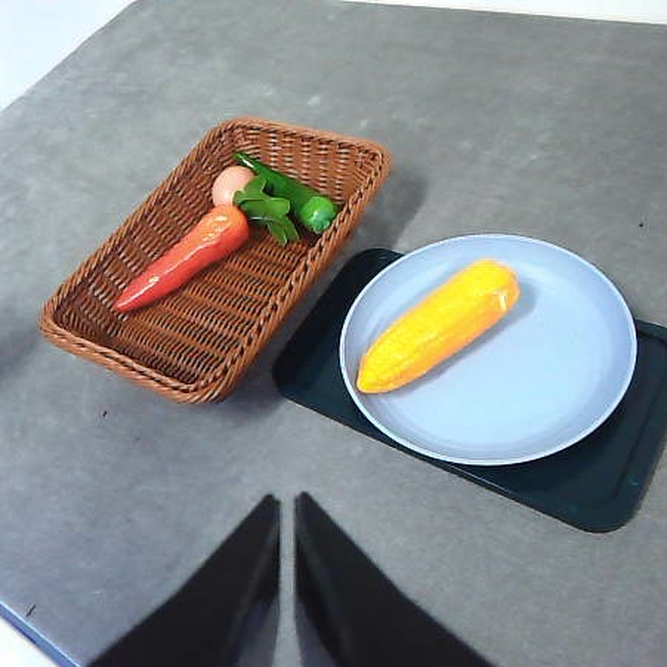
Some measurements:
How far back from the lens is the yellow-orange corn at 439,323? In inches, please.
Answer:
roughly 18.2 in
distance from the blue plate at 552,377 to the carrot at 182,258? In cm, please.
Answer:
roughly 30.9 cm
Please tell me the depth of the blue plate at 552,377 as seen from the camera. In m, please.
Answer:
roughly 0.458 m
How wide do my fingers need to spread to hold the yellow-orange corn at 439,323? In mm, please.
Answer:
roughly 44 mm
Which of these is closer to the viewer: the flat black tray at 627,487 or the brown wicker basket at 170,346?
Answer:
the flat black tray
